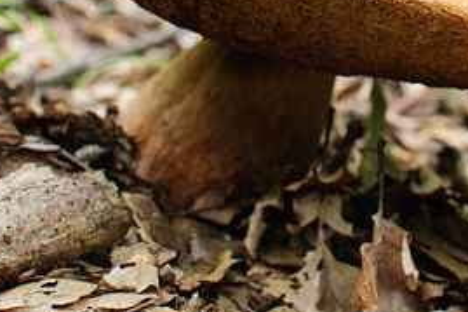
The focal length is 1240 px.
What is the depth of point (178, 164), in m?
0.287
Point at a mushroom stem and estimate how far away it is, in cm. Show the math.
Location: (227, 122)
Edges: (136, 143), (329, 100)
Span in the image = √((329 - 136)² + (143 - 100)²) = 198 px
Physical span ≈ 4.6 cm
Distance = focal length · physical span / span in the image = 1240 · 4.6 / 198 = 28.8 cm
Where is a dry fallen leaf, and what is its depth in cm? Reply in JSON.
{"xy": [387, 274], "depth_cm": 26.0}
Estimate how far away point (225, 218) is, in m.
0.284
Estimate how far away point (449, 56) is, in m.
0.241
